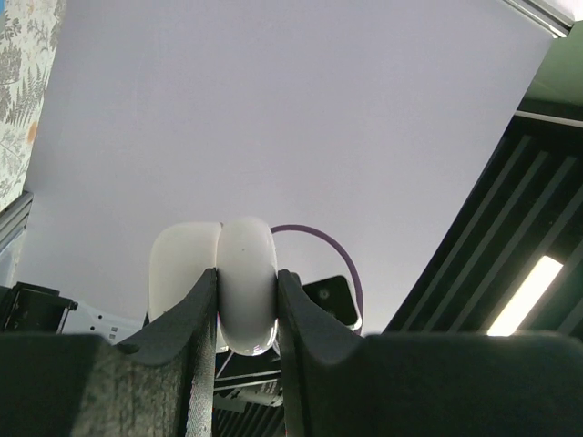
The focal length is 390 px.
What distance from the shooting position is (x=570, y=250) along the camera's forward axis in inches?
78.39

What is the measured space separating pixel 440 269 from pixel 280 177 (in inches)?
74.42

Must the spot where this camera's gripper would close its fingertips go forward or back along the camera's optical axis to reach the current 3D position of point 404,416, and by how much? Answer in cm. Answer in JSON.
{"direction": "back", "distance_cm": 11.3}

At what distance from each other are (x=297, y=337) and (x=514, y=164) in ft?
8.227

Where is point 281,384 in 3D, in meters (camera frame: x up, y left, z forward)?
(-0.145, 0.010, 0.340)

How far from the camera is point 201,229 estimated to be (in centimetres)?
15.6

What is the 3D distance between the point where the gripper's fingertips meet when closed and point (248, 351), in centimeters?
2.9

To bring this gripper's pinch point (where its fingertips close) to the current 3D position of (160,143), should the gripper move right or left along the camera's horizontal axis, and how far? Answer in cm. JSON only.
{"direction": "left", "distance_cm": 25.0}

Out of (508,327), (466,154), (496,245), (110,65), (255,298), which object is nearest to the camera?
(255,298)

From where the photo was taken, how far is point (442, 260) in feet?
8.094

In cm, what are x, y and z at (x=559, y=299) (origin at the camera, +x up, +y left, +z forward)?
(-38.1, -124.6, 192.8)

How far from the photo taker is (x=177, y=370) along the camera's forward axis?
0.061 metres

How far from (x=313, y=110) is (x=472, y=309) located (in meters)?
1.888

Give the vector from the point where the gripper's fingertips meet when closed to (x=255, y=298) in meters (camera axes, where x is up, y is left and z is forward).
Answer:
(-0.007, -0.003, -0.013)

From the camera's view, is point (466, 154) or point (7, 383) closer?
point (7, 383)

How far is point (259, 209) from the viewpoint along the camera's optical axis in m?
0.884

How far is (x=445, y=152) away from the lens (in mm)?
940

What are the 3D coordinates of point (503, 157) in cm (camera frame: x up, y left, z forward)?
(33.9, -118.0, 230.1)

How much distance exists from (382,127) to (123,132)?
1.787 feet

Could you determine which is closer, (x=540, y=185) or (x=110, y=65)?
(x=110, y=65)

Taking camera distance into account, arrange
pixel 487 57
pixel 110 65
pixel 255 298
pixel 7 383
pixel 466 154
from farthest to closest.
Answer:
pixel 466 154 > pixel 487 57 > pixel 110 65 > pixel 255 298 > pixel 7 383

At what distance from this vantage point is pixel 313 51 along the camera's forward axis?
2.561 ft

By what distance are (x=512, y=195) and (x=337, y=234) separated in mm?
1683

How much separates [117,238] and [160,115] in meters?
0.289

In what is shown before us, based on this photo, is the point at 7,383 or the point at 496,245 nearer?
the point at 7,383

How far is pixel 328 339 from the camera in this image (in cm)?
7.9

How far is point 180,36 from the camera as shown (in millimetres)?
708
